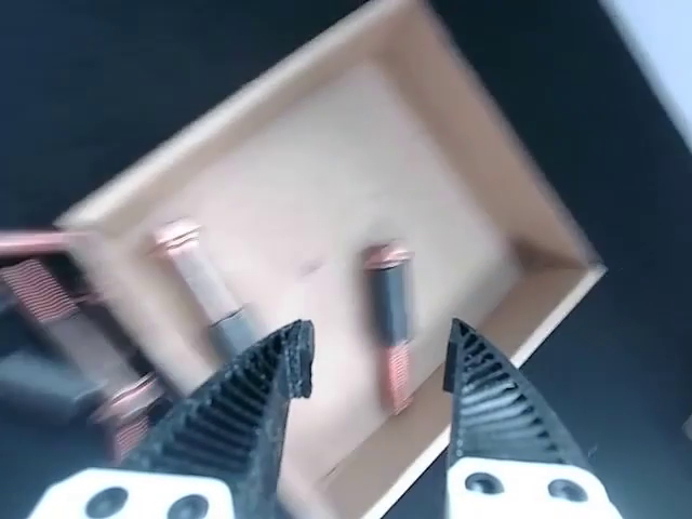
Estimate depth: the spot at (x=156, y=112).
Roughly 21.9 centimetres from the viewpoint.
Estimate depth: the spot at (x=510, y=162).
Roughly 23.8 centimetres from the viewpoint.
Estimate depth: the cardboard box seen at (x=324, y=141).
Roughly 23.0 centimetres from the viewpoint.
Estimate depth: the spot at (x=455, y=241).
Roughly 24.8 centimetres from the viewpoint.
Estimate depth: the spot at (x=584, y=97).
Roughly 29.0 centimetres from the viewpoint.
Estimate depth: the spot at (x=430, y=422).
Roughly 21.6 centimetres from the viewpoint.
